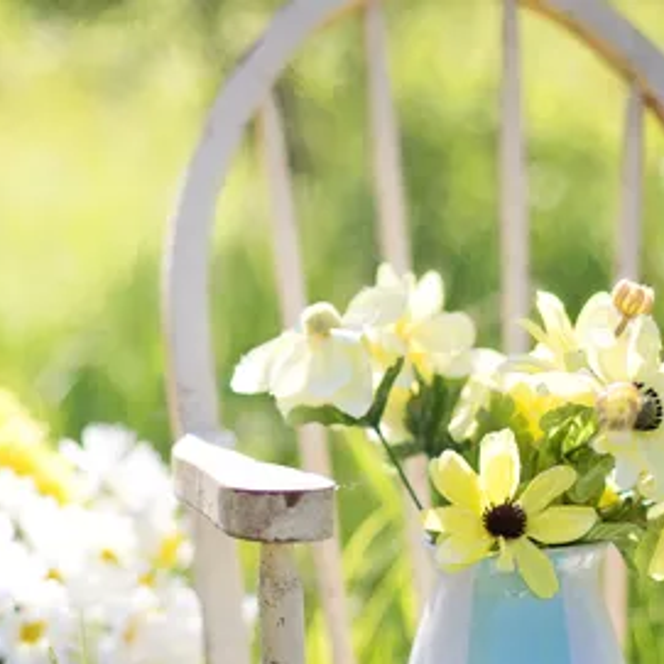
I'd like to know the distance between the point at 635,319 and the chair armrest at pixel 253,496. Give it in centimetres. 21 centimeters
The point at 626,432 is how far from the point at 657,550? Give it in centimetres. 8 centimeters
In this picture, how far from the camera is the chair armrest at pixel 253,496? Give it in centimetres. 136 centimeters
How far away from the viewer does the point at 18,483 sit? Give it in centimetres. 174 centimeters
